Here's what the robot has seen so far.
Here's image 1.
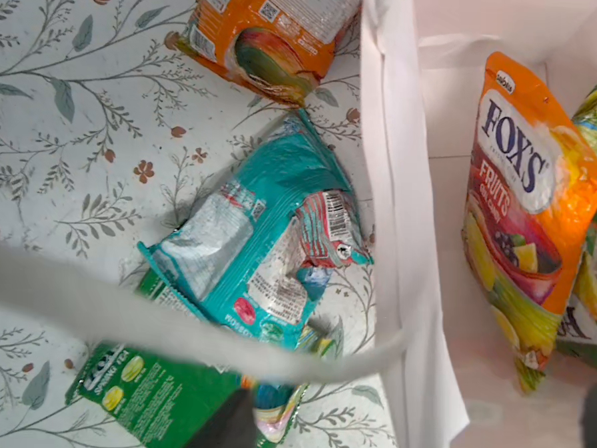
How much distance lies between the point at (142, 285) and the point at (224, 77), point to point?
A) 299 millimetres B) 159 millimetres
B)
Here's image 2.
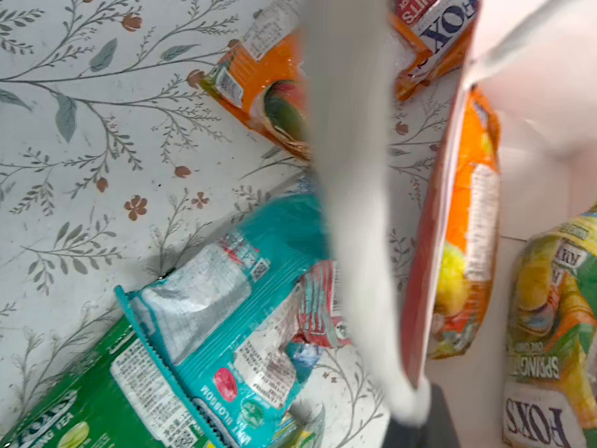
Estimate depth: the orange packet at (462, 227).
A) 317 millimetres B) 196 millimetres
B)
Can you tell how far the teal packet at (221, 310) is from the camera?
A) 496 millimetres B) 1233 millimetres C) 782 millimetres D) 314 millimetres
D)
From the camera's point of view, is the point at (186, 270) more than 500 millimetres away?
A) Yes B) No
B)
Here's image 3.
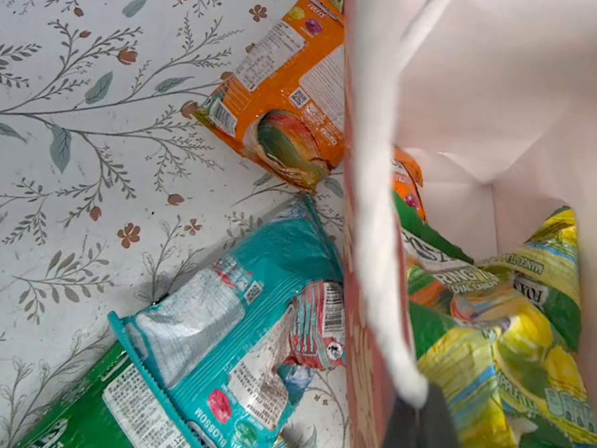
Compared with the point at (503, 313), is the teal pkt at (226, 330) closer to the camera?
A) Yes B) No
B)
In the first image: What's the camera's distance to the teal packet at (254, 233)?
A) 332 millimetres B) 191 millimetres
A)
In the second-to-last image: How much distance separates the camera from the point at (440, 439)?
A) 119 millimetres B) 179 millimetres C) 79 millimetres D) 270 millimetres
C)
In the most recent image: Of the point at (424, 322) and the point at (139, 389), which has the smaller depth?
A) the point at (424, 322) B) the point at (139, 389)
A)
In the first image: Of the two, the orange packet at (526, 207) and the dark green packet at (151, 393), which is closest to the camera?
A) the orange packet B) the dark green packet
A)
